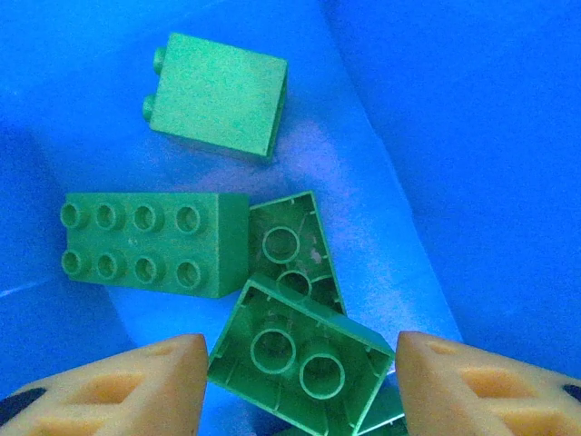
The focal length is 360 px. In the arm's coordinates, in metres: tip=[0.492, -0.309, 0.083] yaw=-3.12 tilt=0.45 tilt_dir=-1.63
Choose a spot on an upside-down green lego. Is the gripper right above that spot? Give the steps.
Upside-down green lego: at (304, 360)
Where the gripper would land: (298, 337)
Error right in the image ≈ 0.001 m
Error up in the image ≈ -0.005 m
Image right, in the arm's axes = (cos(yaw), sin(yaw)) = (cos(-3.12), sin(-3.12)) = (-1.000, -0.022)
Image up, in the arm's axes = (-sin(yaw), cos(yaw)) = (0.022, -1.000)
Move = error right × image right + error up × image up = 0.001 × (-1.000, -0.022) + (-0.005) × (0.022, -1.000) = (-0.001, 0.005) m
New position = tip + move = (0.492, -0.309) + (-0.001, 0.005) = (0.491, -0.304) m
Length of the move = √((-0.001)² + 0.005²) = 0.005 m
Lined up (within 0.02 m)? 0.005 < 0.02, so yes
